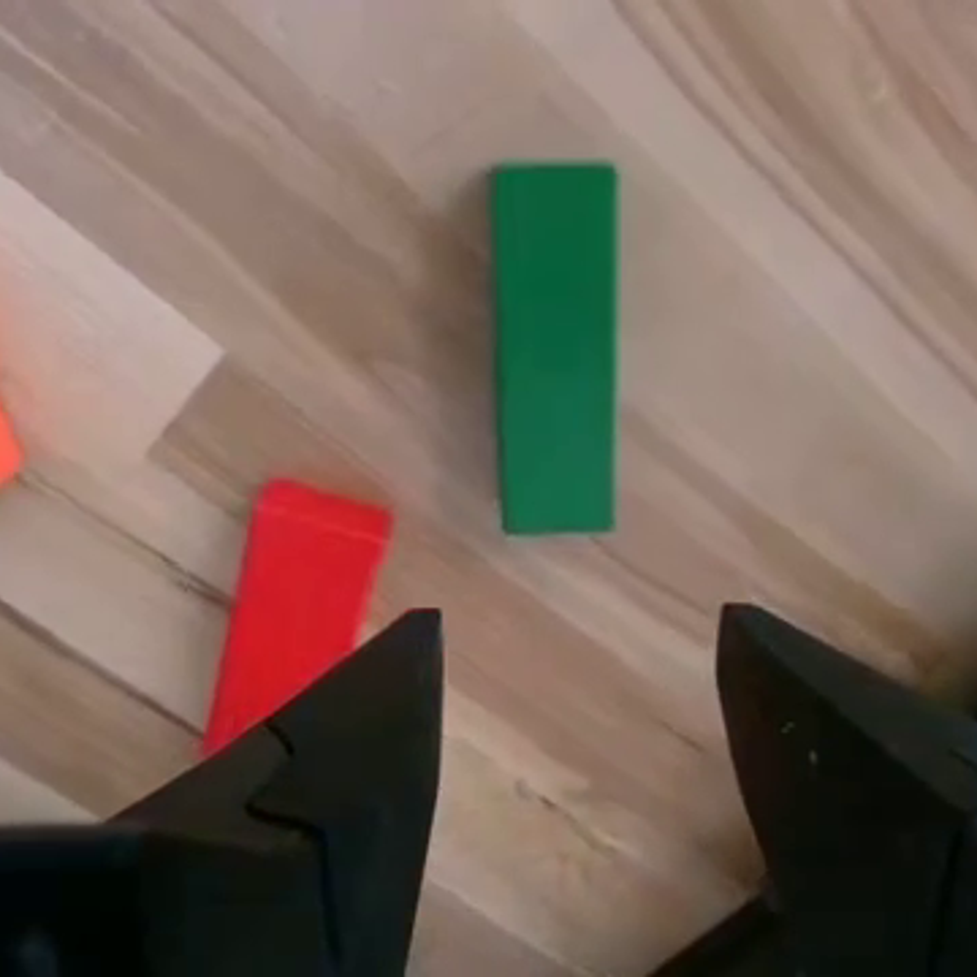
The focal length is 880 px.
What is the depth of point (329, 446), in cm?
20.1
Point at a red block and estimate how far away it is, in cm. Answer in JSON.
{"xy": [318, 533], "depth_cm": 19.0}
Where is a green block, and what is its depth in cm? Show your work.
Pixel: (554, 199)
Edge pixels: (554, 164), (554, 530)
Apparent span = 530 - 164 = 366 px
Physical span ≈ 7.5 cm
Depth = focal length × physical span / apparent span = 880 × 7.5 / 366 = 18.0 cm
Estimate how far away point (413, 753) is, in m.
0.09
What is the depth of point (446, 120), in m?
0.17
